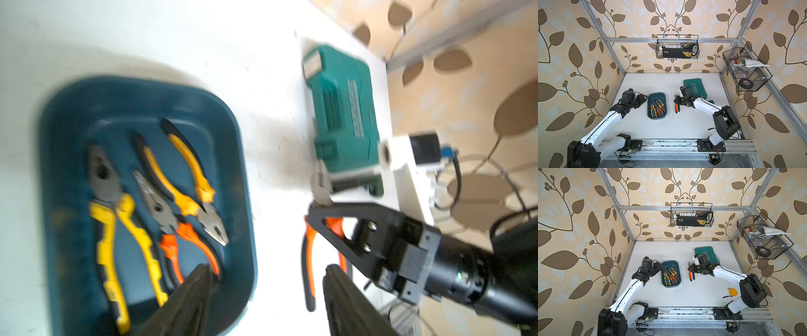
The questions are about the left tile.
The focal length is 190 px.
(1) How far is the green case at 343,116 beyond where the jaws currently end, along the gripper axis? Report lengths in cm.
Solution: 31.7 cm
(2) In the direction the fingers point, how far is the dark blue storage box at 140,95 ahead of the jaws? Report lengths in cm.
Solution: 13.9 cm
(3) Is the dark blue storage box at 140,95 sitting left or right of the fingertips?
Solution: Left
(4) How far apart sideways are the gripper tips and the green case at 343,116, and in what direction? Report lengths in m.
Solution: Right 0.151 m
